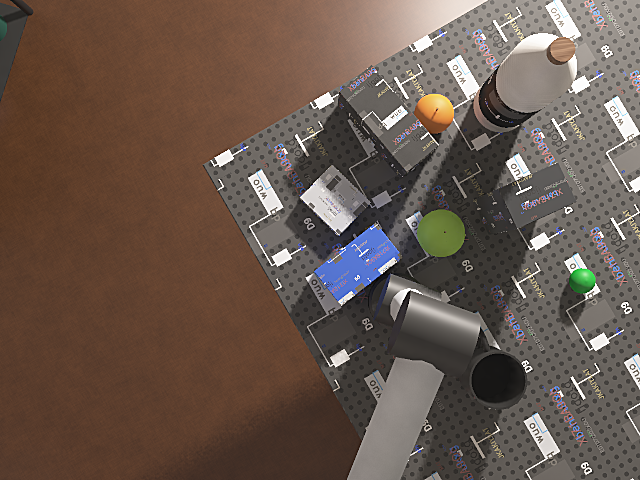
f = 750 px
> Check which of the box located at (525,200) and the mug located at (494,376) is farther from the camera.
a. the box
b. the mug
b. the mug
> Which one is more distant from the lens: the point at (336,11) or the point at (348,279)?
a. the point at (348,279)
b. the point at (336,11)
b. the point at (336,11)
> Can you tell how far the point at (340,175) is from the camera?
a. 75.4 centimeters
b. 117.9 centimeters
b. 117.9 centimeters
